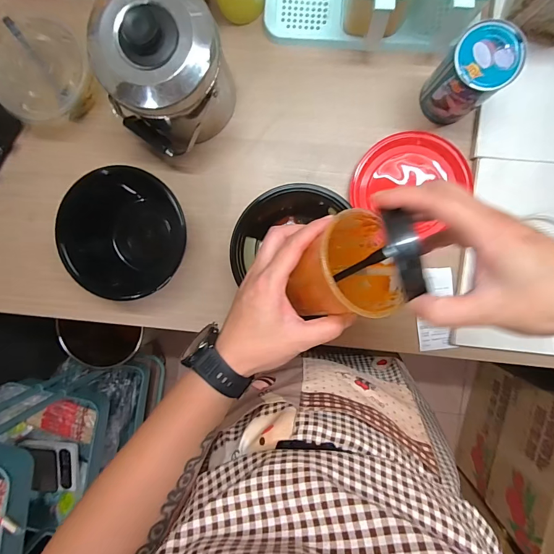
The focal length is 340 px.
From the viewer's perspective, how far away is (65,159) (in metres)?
0.516

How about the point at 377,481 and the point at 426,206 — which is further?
the point at 377,481

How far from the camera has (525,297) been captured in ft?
0.706

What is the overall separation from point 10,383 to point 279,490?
3.265 ft

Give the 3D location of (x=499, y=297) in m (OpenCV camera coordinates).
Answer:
(0.140, 0.013, 0.220)

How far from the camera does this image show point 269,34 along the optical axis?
0.478 m

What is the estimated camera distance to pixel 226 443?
15.18 inches

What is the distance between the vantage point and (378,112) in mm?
501

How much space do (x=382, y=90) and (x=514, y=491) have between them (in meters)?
1.103

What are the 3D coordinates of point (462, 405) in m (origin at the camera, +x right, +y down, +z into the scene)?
(0.689, 0.479, 1.306)

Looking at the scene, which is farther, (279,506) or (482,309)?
(279,506)

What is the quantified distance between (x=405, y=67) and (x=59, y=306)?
2.031 ft

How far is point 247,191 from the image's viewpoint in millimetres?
507

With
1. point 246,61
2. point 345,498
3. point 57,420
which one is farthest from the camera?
point 57,420

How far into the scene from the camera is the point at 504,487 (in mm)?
1033

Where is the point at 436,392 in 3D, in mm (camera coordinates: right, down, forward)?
(608, 439, 1334)

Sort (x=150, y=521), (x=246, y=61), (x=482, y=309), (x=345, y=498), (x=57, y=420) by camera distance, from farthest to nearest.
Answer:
(x=57, y=420), (x=246, y=61), (x=150, y=521), (x=345, y=498), (x=482, y=309)

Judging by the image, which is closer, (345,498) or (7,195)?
(345,498)

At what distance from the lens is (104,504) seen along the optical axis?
0.287m

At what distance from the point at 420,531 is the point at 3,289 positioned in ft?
2.030

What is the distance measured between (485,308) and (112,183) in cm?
47.8

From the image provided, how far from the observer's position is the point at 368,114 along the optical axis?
0.503m

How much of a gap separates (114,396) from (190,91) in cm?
111.7
